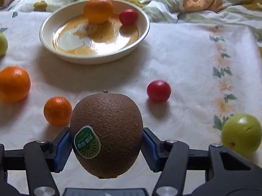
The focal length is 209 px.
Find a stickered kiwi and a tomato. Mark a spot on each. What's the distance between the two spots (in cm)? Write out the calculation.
Stickered kiwi: at (106, 134), depth ≈ 11.1 cm
Tomato: at (128, 17), depth ≈ 38.5 cm
Difference in the image plane ≈ 16.0 cm
Depth difference = 38.5 - 11.1 = 27.4 cm
Straight-line distance = √(difference in the image plane² + depth difference²) = √(16.0² + 27.4²) = 31.7 cm
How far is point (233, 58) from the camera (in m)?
0.326
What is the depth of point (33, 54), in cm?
36.8
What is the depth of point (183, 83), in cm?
30.0
